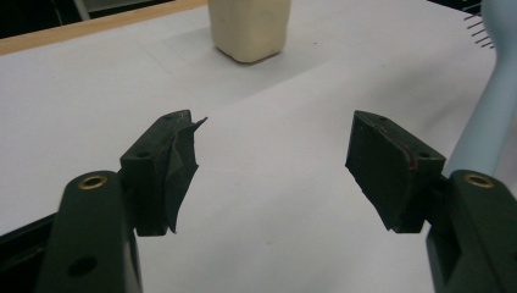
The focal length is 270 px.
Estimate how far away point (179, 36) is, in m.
0.383
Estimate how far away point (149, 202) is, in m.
0.076
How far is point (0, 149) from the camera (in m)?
0.231
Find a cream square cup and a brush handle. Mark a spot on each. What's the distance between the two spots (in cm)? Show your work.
Cream square cup: pixel (250, 28), depth: about 29.8 cm
Brush handle: pixel (488, 122), depth: about 16.7 cm
Gap in the image plane: about 19.5 cm
Depth gap = 29.8 - 16.7 = 13.1 cm
Total distance = sqrt(gap in the image plane^2 + depth gap^2) = sqrt(19.5^2 + 13.1^2) = 23.5 cm
